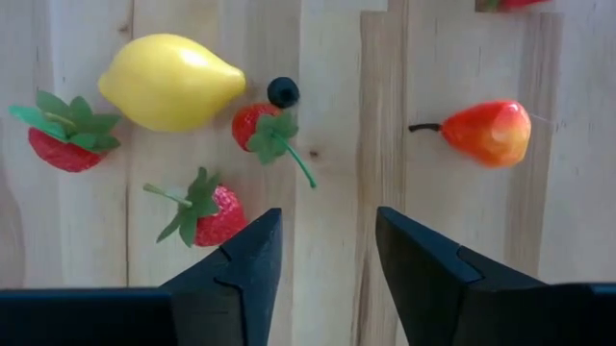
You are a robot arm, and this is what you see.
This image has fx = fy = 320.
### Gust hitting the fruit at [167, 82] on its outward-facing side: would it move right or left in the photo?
Right.

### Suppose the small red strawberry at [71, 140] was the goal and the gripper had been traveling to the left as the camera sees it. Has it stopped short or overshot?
Stopped short.

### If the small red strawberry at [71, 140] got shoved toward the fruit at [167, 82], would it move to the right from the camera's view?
Yes.

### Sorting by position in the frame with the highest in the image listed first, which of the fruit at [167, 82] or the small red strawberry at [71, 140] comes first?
The fruit.

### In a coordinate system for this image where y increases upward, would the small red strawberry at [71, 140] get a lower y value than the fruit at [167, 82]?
Yes.

